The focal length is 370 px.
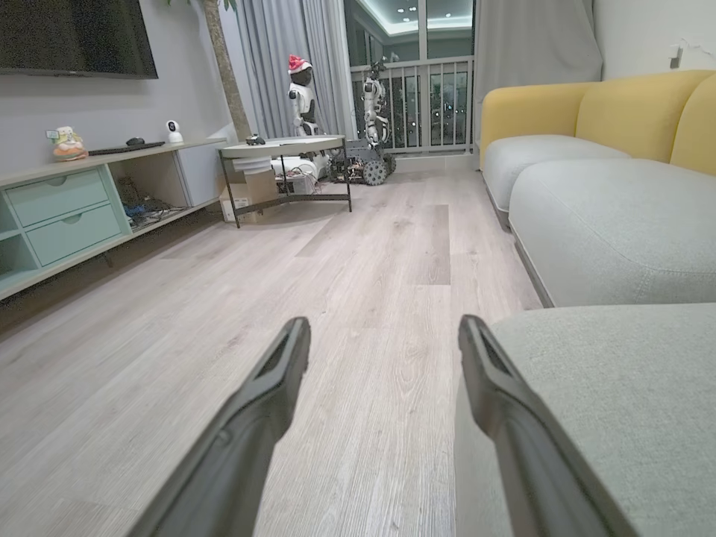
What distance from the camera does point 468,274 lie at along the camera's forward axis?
4.637 ft

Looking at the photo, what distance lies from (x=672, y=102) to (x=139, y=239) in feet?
9.40

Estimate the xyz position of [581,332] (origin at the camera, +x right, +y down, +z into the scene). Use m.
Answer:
(0.264, 0.076, 0.425)

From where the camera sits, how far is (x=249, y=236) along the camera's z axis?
2185mm

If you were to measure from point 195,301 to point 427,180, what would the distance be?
2.35 metres

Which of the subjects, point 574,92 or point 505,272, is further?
point 574,92

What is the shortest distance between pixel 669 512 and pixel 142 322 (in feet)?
4.87

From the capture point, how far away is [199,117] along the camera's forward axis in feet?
9.34

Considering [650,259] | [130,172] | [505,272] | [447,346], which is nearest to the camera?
[650,259]

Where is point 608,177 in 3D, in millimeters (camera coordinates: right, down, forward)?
(782, -285, 1111)

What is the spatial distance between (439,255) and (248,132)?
6.769 ft

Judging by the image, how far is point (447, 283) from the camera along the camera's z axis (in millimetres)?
1371

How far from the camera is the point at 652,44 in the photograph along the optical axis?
210.7 centimetres

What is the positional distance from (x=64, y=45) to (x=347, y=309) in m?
1.89

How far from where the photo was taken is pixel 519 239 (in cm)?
139.7

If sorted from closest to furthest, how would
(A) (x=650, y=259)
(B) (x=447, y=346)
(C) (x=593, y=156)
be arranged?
1. (A) (x=650, y=259)
2. (B) (x=447, y=346)
3. (C) (x=593, y=156)

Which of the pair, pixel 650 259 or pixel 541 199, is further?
pixel 541 199

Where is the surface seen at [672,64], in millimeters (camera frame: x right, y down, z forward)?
(1732, -1128, 1906)

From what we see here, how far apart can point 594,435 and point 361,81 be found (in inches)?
159.45

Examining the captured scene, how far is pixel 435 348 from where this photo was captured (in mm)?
1015

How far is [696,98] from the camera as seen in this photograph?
1.29m

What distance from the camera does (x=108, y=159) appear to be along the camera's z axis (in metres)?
1.67

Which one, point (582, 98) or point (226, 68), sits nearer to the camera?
point (582, 98)
